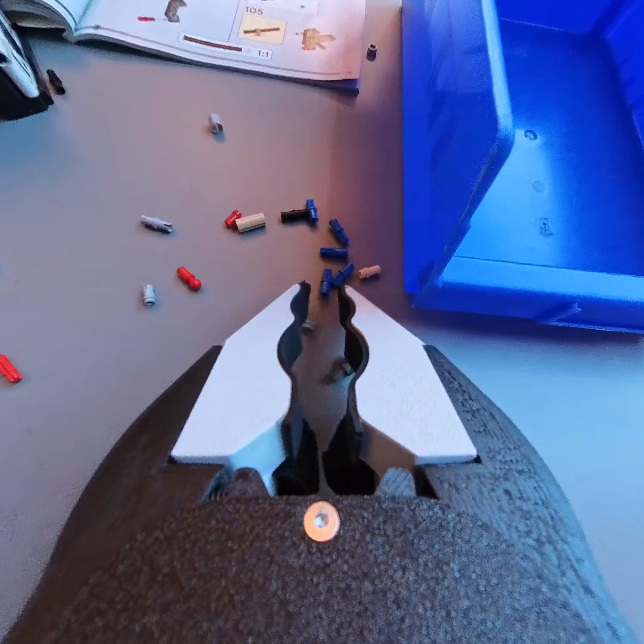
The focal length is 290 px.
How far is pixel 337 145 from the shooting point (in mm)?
194

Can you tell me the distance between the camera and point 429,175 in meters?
0.127

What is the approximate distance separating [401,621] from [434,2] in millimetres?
222

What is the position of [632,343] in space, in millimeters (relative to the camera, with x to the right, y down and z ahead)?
(183, 12, 170)

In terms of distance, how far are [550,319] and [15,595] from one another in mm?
245

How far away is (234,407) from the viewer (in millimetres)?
75

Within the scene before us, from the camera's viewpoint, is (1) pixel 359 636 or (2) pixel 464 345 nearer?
(1) pixel 359 636

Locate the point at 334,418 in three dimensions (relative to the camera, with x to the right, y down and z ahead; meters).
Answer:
(0.007, 0.048, 0.145)

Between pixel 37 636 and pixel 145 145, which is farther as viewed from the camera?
pixel 145 145

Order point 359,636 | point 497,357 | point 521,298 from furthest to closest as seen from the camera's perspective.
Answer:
point 497,357
point 521,298
point 359,636

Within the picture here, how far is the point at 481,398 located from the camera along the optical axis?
76mm

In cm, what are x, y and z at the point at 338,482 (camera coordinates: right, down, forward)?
(0.8, 7.4, 13.7)

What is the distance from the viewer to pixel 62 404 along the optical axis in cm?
13.6

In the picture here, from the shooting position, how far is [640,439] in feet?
0.507

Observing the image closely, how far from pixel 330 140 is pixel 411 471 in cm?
20.3

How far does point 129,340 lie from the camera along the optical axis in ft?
0.482

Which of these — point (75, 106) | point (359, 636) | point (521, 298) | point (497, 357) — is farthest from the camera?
point (75, 106)

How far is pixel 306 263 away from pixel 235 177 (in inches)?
2.80

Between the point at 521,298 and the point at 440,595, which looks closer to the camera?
the point at 440,595

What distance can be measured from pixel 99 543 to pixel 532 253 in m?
0.229

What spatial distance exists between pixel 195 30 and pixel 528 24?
276mm

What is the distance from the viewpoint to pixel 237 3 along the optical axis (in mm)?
220

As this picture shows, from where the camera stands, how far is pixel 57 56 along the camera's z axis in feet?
0.636
